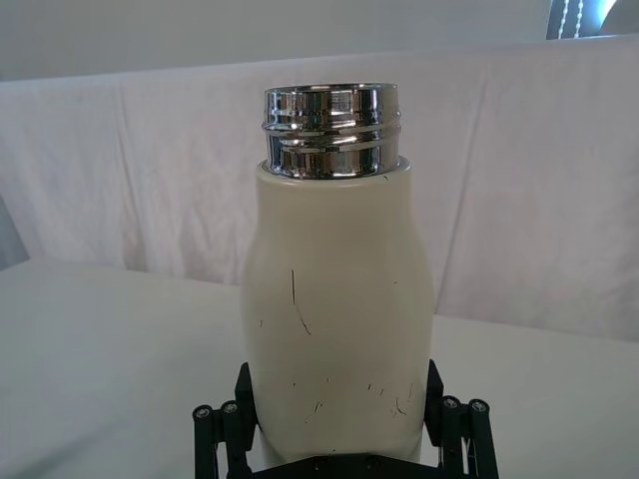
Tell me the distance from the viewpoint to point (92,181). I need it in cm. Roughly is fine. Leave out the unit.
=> 69
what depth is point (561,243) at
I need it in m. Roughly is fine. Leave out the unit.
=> 0.46
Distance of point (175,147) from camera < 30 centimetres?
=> no
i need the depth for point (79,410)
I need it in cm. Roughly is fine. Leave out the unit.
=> 36
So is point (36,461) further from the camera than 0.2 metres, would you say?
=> yes
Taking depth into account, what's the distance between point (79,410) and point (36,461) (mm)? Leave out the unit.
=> 53
